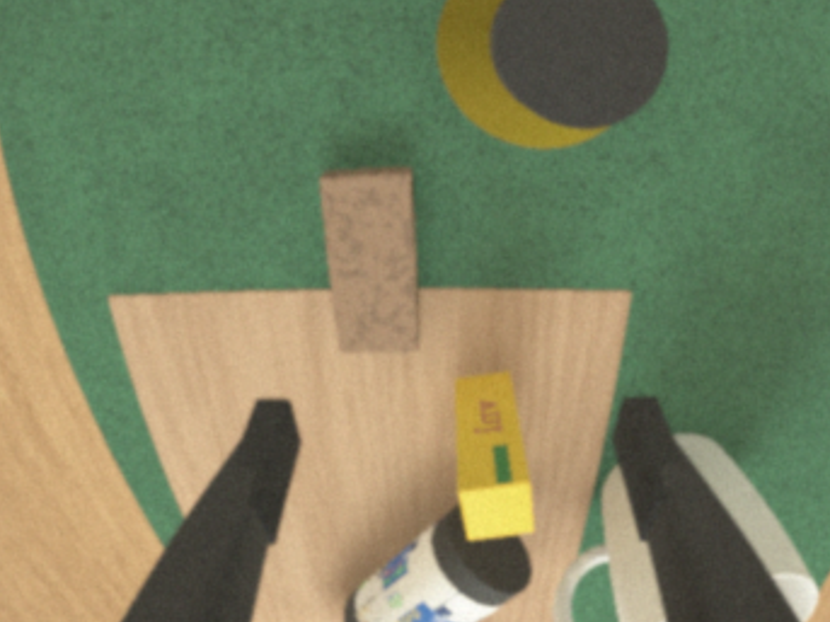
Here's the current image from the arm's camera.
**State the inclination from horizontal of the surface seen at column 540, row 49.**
0°.

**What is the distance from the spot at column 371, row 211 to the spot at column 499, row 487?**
11.6 cm.

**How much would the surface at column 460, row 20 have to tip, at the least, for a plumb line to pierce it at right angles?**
64°.

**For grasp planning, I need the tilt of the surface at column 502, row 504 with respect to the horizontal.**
0°.

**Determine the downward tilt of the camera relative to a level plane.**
64°.

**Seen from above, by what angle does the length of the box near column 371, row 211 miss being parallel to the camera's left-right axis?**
87°.

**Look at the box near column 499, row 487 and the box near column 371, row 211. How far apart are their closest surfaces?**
2.7 cm.

